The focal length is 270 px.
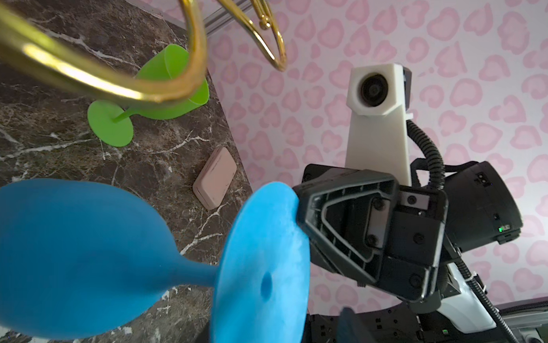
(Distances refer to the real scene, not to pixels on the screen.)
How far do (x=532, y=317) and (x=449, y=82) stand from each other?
0.60 meters

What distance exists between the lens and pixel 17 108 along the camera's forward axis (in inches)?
12.98

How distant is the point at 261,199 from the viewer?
9.4 centimetres

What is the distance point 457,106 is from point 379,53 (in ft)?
0.78

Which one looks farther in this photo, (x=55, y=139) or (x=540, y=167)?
(x=540, y=167)

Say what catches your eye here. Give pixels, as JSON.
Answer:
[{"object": "blue wine glass", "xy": [57, 258]}]

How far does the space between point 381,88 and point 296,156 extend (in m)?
0.65

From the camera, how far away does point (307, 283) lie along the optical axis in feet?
0.42

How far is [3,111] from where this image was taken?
317mm

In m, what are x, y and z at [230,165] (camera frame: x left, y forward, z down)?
(0.107, 0.665, -0.013)

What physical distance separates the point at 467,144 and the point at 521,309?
16.91 inches

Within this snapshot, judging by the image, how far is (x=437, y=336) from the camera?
0.42m

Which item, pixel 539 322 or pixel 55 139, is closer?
pixel 55 139

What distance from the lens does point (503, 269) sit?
0.69 m

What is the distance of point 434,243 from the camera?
0.529 ft

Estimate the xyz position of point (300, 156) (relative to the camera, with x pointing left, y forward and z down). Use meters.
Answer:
(-0.082, 0.821, -0.045)

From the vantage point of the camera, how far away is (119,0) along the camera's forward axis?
54.1 centimetres

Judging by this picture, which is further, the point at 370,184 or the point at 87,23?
the point at 87,23
